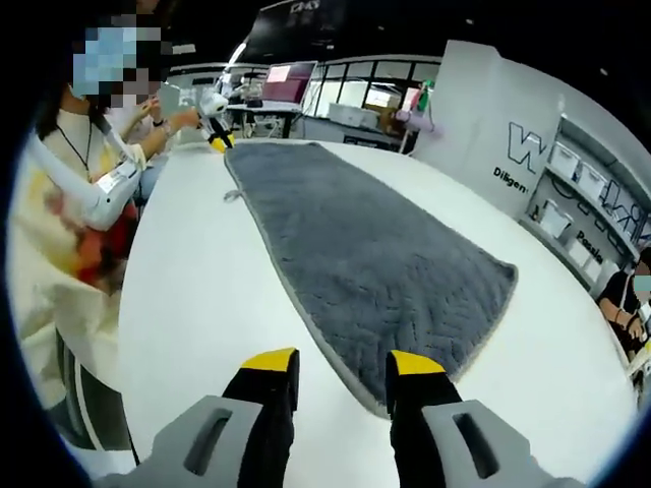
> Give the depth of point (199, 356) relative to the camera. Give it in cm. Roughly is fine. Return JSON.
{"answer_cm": 11}
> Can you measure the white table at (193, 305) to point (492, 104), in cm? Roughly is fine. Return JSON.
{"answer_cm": 304}
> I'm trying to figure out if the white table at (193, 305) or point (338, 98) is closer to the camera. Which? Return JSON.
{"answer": "white table at (193, 305)"}
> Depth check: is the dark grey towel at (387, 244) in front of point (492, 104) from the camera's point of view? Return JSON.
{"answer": true}
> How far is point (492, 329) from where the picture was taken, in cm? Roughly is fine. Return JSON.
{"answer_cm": 19}
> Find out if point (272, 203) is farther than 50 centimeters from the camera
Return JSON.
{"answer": false}
